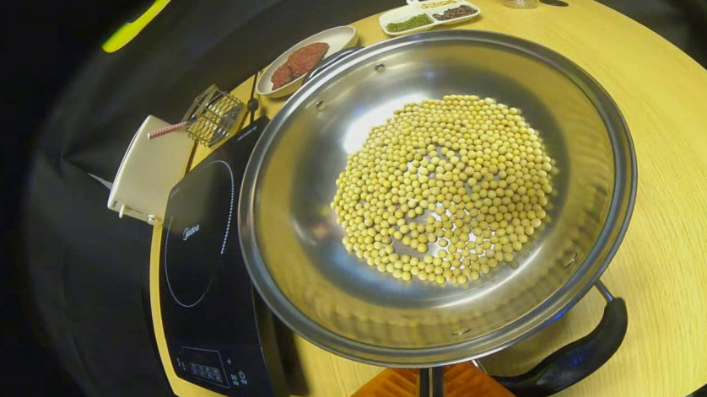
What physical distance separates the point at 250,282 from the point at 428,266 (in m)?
0.149

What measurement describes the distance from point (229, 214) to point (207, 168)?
0.127 metres

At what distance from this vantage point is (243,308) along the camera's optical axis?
20.6cm

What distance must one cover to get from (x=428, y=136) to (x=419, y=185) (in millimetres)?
48

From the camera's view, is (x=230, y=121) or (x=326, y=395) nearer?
(x=326, y=395)

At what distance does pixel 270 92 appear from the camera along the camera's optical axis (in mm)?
381

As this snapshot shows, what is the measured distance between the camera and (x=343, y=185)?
0.736ft

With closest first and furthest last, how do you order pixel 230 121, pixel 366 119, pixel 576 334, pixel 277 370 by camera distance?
pixel 576 334 → pixel 277 370 → pixel 366 119 → pixel 230 121

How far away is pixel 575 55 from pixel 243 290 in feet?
1.477

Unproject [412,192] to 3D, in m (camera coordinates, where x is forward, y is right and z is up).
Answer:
(0.189, 0.042, 0.005)

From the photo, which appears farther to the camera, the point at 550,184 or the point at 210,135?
the point at 210,135

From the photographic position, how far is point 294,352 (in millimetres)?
215

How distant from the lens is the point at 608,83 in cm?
16.3

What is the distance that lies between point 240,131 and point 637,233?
0.422 metres

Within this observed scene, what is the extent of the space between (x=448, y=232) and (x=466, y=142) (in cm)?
7.8

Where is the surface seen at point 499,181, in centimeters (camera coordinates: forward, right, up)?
(16.0, 9.4, 1.5)

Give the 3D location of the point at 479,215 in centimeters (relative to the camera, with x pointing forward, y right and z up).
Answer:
(15.9, 8.0, -1.1)

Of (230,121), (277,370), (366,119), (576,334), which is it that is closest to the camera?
(576,334)

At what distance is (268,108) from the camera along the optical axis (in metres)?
0.432

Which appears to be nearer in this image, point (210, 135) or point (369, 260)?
point (369, 260)

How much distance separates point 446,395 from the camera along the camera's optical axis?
0.240ft

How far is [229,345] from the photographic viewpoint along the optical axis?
203 mm

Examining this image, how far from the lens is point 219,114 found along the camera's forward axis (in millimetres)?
462
